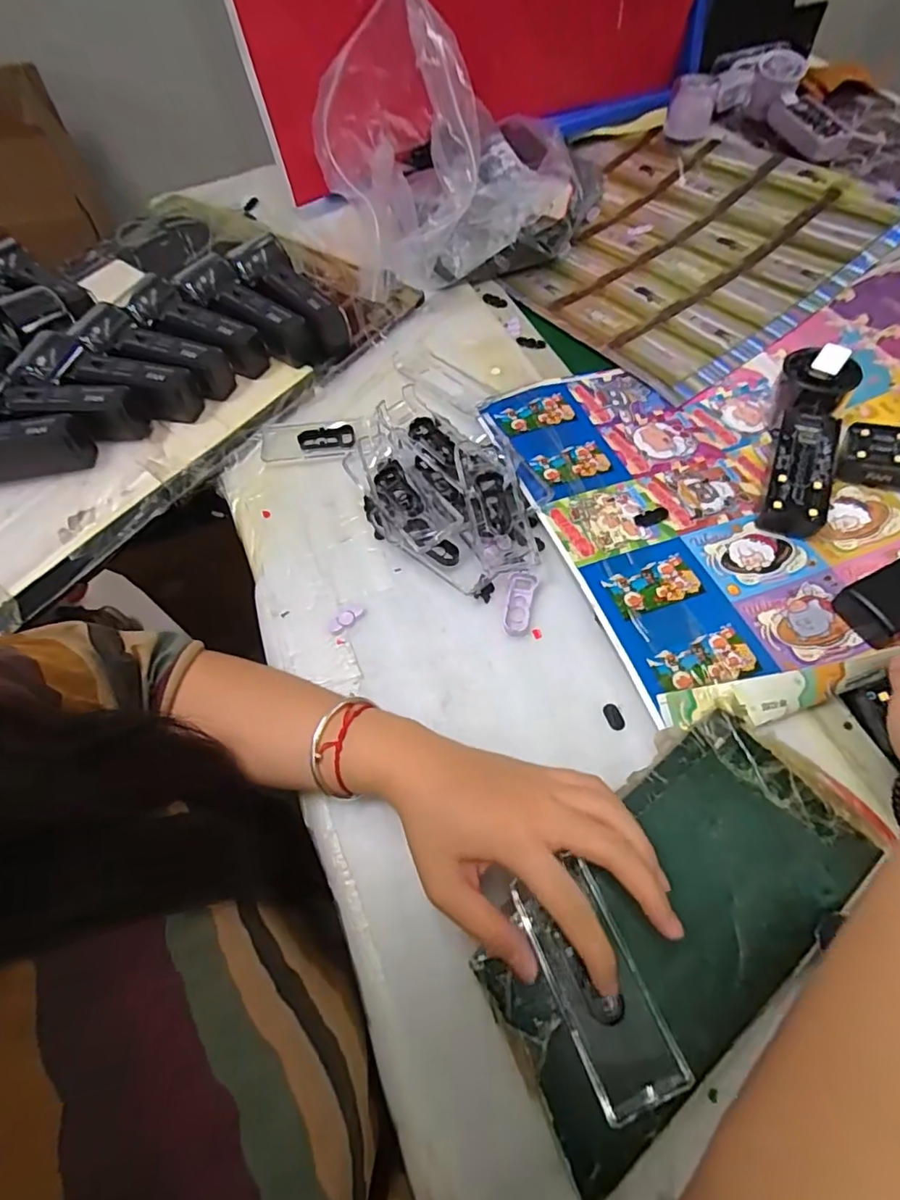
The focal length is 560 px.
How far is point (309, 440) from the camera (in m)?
0.490
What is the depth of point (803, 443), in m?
0.426
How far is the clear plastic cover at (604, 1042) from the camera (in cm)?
27.7
